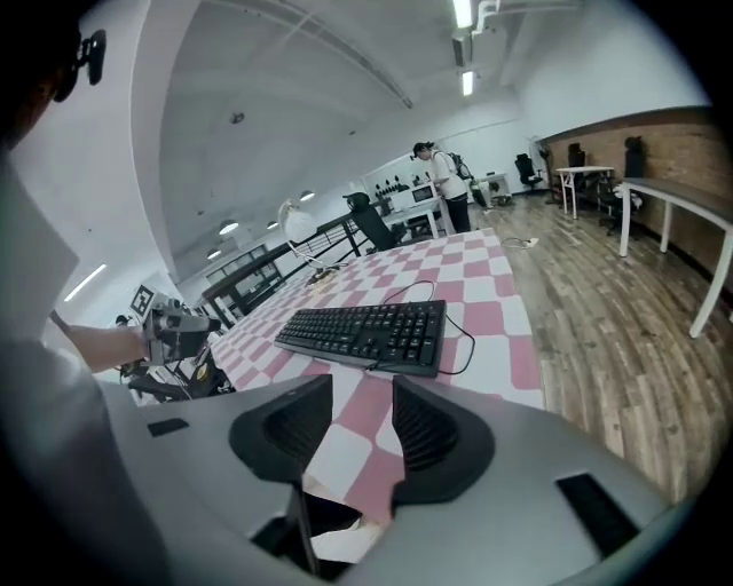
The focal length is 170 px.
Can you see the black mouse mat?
no
How far is the person near column 439, row 183 from me, looking through this camera?
The distance from the camera to the person near column 439, row 183 comes out to 204 cm.
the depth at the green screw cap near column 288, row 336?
There isn't a green screw cap in this view.
